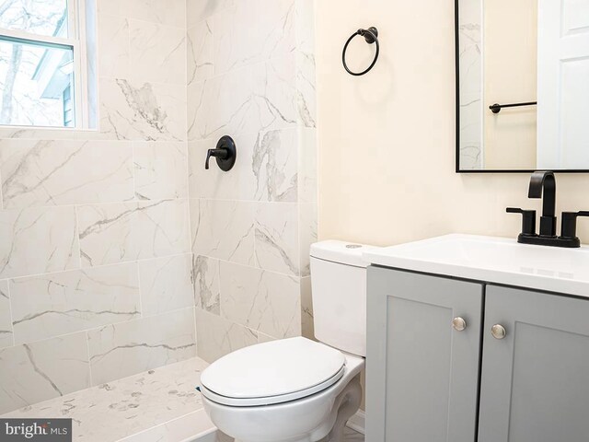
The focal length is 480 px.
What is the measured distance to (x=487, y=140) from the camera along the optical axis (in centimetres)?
151

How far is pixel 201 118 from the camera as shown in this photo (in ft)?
8.12

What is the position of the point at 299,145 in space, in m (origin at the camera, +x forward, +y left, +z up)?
(1.96, -0.02, 0.31)

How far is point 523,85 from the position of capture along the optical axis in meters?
1.42

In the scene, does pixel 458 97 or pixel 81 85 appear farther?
pixel 81 85

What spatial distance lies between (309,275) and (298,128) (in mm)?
618

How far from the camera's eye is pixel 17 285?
82.7 inches

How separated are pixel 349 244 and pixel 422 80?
2.12 feet

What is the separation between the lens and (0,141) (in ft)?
6.65

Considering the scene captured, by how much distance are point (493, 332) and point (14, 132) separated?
2.03 m

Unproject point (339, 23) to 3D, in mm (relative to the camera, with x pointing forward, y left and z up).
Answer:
(1913, -179, 791)

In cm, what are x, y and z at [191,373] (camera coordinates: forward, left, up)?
(250, 54, -80)

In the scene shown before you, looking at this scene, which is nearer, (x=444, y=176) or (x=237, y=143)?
(x=444, y=176)

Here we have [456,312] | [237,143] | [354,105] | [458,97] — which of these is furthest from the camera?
[237,143]

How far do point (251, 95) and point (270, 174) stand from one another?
1.23 feet

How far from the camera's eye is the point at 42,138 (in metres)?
2.12

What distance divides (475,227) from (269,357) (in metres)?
0.80

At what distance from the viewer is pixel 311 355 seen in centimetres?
161

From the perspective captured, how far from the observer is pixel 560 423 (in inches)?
38.0

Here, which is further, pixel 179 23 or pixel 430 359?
pixel 179 23

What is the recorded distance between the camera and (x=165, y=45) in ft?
8.14

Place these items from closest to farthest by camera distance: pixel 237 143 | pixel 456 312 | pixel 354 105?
pixel 456 312 → pixel 354 105 → pixel 237 143

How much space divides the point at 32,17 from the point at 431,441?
238 cm
